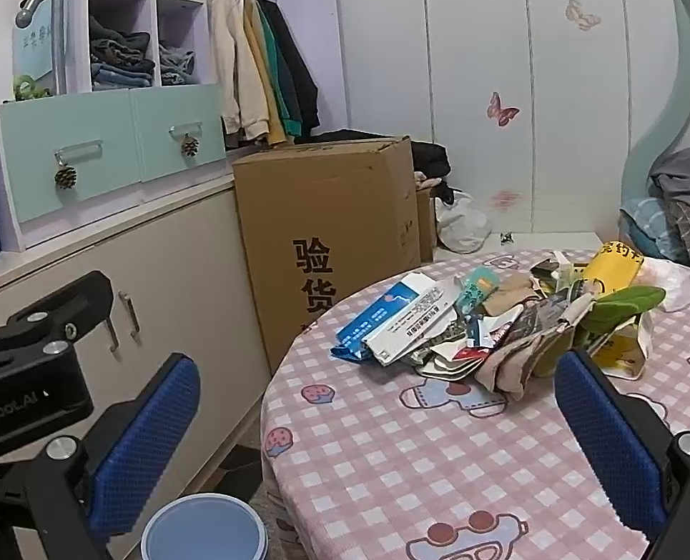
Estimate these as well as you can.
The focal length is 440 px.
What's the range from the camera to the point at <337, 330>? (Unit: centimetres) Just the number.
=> 47.6
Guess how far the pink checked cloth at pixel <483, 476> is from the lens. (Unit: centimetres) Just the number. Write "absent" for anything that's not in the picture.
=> 26.1
